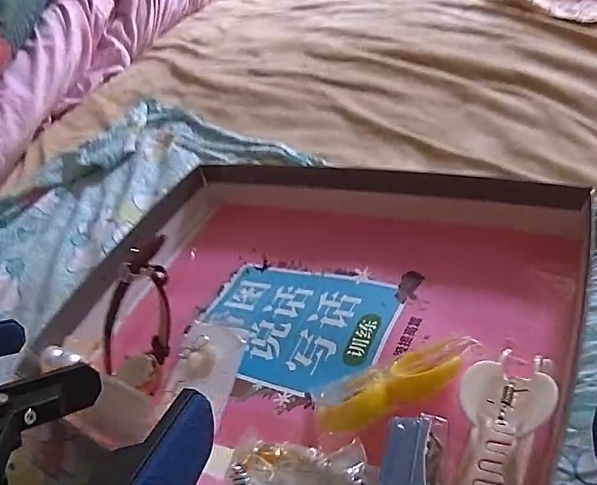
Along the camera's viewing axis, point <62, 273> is 42.9 centimetres out.
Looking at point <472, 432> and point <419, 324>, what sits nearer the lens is point <472, 432>.
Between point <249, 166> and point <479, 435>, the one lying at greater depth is point <249, 166>.
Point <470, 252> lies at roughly 29.7 centimetres from the camera.
